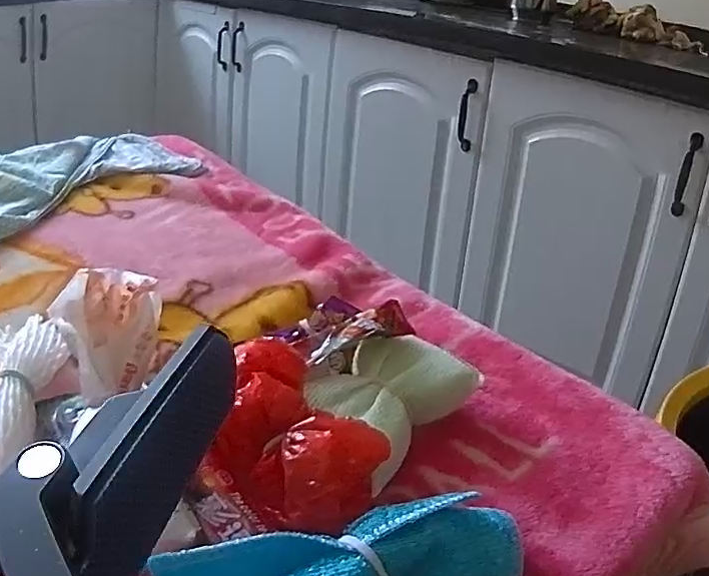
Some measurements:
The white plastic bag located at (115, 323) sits 13.1 in from the camera.
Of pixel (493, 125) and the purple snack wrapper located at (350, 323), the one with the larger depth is pixel (493, 125).
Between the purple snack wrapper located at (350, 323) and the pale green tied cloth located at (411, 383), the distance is 2.1 in.
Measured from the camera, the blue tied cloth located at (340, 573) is 9.2 in away.
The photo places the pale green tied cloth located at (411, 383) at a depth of 14.5 in.
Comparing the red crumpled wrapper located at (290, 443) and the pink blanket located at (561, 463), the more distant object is the pink blanket.
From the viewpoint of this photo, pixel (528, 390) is 16.5 in away.
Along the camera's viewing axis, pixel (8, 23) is 55.1 in out.
